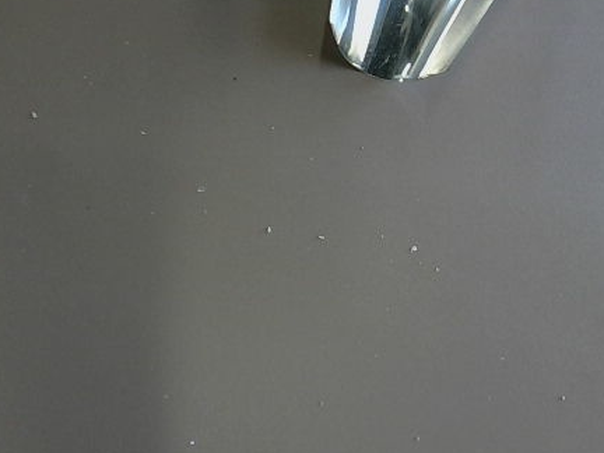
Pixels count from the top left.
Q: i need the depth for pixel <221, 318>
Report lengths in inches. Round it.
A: 14 inches from the camera.
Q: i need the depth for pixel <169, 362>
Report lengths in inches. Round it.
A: 14 inches from the camera.
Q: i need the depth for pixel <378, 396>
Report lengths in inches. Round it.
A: 14 inches from the camera.
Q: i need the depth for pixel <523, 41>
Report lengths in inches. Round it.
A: 14 inches from the camera.
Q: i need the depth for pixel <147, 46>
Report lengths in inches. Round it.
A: 13 inches from the camera.
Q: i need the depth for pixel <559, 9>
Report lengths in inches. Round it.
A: 14 inches from the camera.
